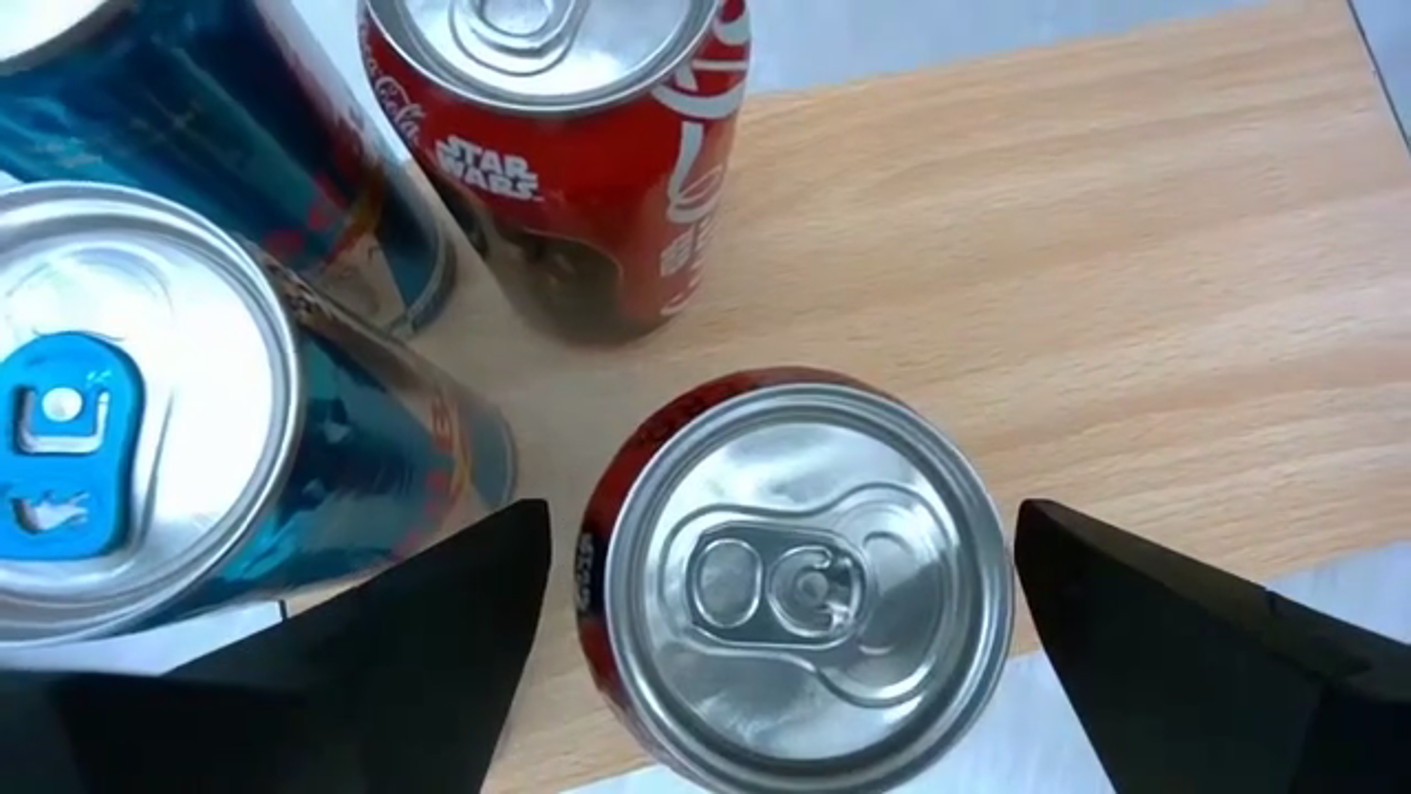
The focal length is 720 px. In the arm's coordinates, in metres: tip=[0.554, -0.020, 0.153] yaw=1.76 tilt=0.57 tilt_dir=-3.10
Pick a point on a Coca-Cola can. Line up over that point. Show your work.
Coca-Cola can: at (578, 153)
Where the gripper would land: (777, 527)
Gap right in the image ~ -0.032 m
Gap up in the image ~ 0.056 m
Image right, in the arm's axes = (cos(yaw), sin(yaw)) = (cos(1.76), sin(1.76)) = (-0.188, 0.982)
Image up, in the arm's axes = (-sin(yaw), cos(yaw)) = (-0.982, -0.188)
Move = gap right * image right + gap up * image up = -0.032 * (-0.188, 0.982) + 0.056 * (-0.982, -0.188) = (-0.049, -0.042) m
Target = tip + move = (0.554, -0.020) + (-0.049, -0.042) = (0.505, -0.062) m
Length of the move = sqrt((-0.049)**2 + (-0.042)**2) = 0.065 m
Lined up before moving (within 0.02 m)? 0.065 >= 0.02, so no
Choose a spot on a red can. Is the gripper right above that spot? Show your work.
Red can: at (796, 578)
Where the gripper would land: (777, 527)
Gap right in the image ~ -0.001 m
Gap up in the image ~ -0.007 m
Image right, in the arm's axes = (cos(yaw), sin(yaw)) = (cos(1.76), sin(1.76)) = (-0.188, 0.982)
Image up, in the arm's axes = (-sin(yaw), cos(yaw)) = (-0.982, -0.188)
Move = gap right * image right + gap up * image up = -0.001 * (-0.188, 0.982) + (-0.007) * (-0.982, -0.188) = (0.007, 0.000) m
Target = tip + move = (0.554, -0.020) + (0.007, 0.000) = (0.561, -0.020) m
Length of the move = sqrt(0.007**2 + 0.000**2) = 0.007 m
Lined up (within 0.02 m)? 0.007 < 0.02, so yes
